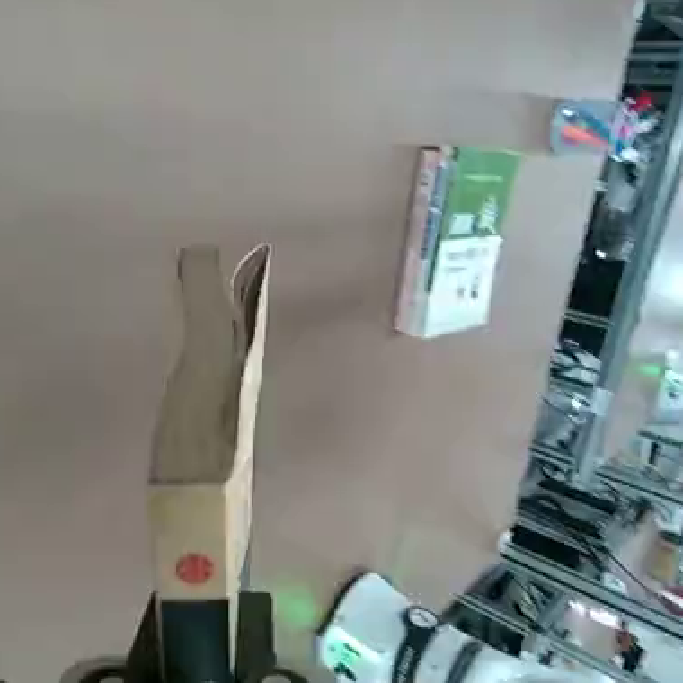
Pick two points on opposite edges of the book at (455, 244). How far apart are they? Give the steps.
Physical size ~ 23.7 cm
Edges: (442, 333), (470, 148)
Size in pixels = sqrt((470 - 442)**2 + (333 - 148)**2) = 187 px
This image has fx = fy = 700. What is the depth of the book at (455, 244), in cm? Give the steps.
Depth = focal length * physical size / size in pixels = 700 * 23.7 / 187 = 88.7 cm
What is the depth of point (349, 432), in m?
0.925
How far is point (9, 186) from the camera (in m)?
0.473
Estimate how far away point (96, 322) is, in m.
0.563
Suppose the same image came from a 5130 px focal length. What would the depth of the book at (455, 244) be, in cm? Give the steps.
Depth = focal length * physical size / size in pixels = 5130 * 23.7 / 187 = 650.2 cm
